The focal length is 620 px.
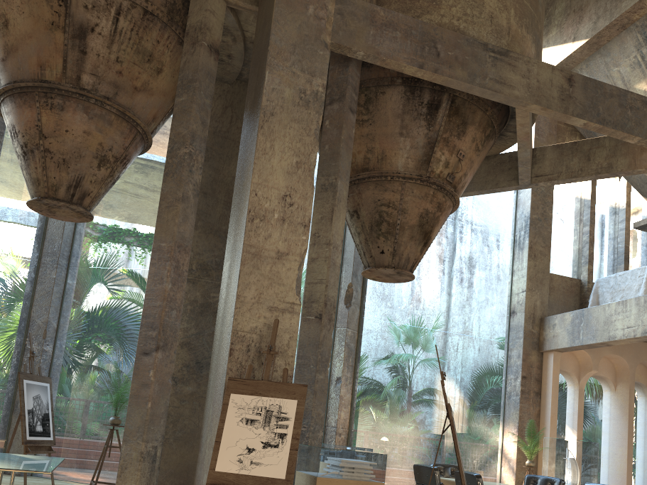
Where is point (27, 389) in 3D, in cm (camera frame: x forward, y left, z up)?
(802, 390, -192)

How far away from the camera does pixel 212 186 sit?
963 cm

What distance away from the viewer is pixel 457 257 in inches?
2213

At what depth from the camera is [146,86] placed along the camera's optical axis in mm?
8357

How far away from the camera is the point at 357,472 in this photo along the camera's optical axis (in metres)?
28.9

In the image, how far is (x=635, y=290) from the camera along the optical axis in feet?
37.9

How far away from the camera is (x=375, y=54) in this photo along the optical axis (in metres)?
7.93

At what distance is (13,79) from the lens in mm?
7910

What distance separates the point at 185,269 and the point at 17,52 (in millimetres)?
3318

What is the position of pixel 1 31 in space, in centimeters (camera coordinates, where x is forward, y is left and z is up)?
(787, 382, 247)

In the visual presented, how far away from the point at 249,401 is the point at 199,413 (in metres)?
4.26

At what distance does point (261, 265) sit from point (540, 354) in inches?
347

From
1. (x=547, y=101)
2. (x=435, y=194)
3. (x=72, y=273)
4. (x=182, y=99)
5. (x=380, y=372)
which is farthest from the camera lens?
(x=380, y=372)

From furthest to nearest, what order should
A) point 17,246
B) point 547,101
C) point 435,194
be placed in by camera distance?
point 17,246 > point 435,194 > point 547,101

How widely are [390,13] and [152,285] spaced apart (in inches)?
173

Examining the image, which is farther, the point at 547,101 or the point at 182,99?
the point at 547,101

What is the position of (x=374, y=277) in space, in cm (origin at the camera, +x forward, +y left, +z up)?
(980, -80, -55)

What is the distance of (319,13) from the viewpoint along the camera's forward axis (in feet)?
22.2

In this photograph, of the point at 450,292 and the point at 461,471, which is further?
the point at 450,292

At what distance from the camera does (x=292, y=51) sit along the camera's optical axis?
654 cm

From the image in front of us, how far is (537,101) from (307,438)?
210 inches

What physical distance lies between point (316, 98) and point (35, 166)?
384cm

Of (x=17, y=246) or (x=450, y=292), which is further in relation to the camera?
(x=450, y=292)
